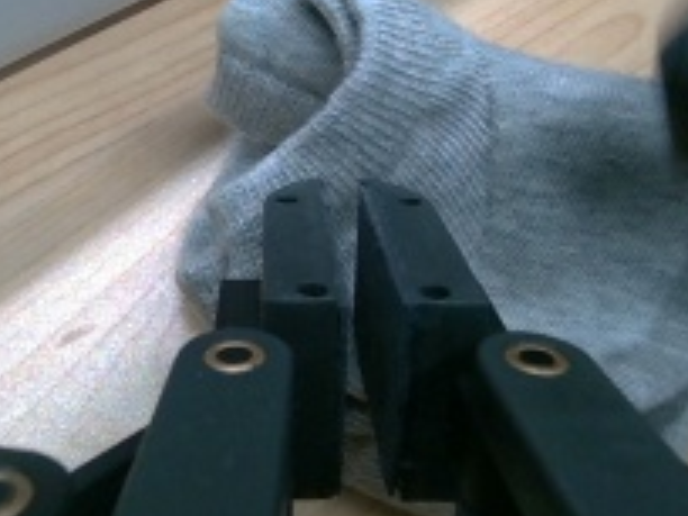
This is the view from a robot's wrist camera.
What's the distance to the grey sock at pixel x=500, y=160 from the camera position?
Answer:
About 11.4 cm.
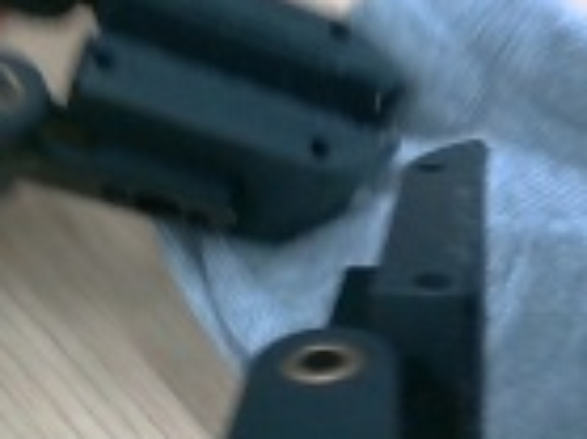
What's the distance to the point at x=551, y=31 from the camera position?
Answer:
About 10.2 cm.
